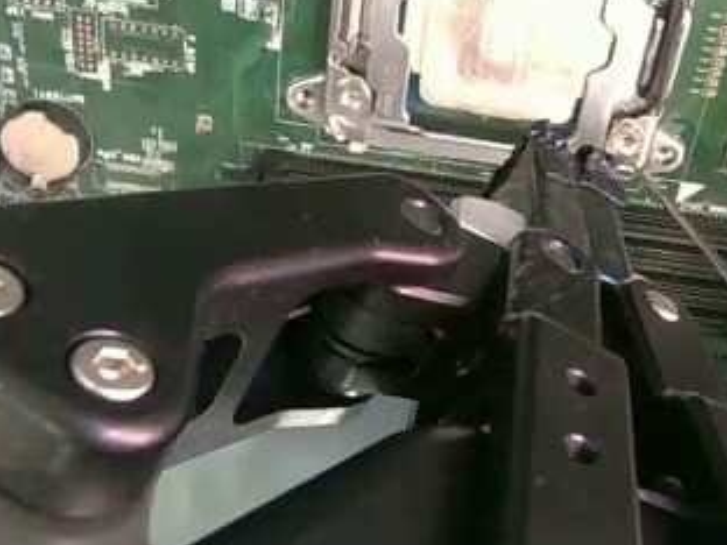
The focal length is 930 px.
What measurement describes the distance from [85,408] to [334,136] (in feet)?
0.586

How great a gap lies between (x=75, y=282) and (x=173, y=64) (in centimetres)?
16.8

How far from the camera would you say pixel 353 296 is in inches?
4.15

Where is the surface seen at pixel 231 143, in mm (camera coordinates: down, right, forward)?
(-34, -34, 247)

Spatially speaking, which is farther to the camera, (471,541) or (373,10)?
(373,10)

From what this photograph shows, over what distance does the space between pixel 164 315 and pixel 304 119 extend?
167 mm

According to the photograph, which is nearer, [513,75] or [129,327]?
[129,327]

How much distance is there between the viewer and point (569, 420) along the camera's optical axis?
0.274 feet

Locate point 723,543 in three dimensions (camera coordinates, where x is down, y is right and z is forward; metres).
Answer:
(0.025, 0.033, 0.081)

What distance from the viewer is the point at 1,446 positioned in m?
0.070

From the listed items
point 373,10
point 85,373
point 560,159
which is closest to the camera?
point 85,373

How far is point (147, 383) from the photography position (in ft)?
0.239

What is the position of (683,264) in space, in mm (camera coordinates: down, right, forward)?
(-2, 89, 248)

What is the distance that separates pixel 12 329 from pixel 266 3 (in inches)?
6.60

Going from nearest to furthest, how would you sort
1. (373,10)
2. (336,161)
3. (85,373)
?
(85,373)
(373,10)
(336,161)

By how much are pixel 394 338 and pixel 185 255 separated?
3.1cm

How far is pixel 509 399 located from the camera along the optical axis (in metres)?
0.086

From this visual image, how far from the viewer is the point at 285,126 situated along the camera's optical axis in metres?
0.242

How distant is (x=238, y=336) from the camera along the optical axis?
9.5 cm

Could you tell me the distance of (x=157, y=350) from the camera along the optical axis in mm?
76

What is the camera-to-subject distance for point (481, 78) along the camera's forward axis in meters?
0.219

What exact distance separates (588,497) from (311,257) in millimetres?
38

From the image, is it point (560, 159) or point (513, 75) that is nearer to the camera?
point (560, 159)
